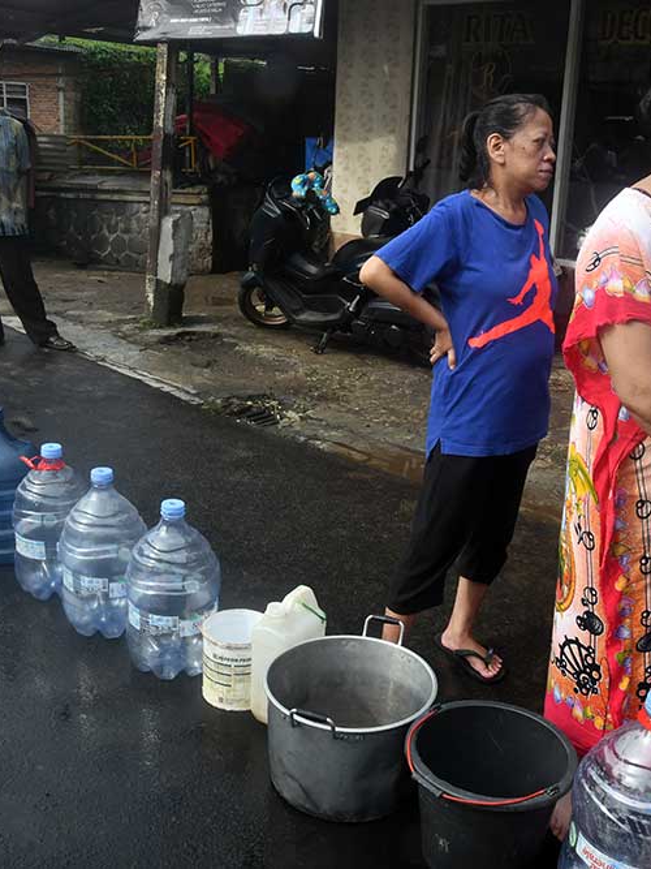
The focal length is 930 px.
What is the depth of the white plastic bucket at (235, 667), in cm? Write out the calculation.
Edges: (235, 608), (222, 710)
True size ~ 34.9 cm
Apparent size = sqrt((235 - 222)**2 + (710 - 608)**2) = 103 px
Distance from the camera = focal length * true size / apparent size = 930 * 34.9 / 103 = 315.1 cm
